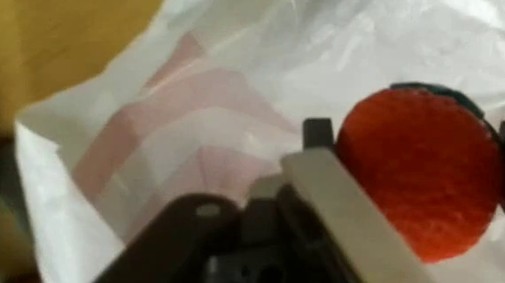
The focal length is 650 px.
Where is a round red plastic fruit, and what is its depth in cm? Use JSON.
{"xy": [427, 178], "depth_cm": 14.7}
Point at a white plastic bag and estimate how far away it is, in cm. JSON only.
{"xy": [386, 5], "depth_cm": 28.4}
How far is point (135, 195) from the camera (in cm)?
29.2
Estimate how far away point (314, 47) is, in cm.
29.2
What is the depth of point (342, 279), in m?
0.094
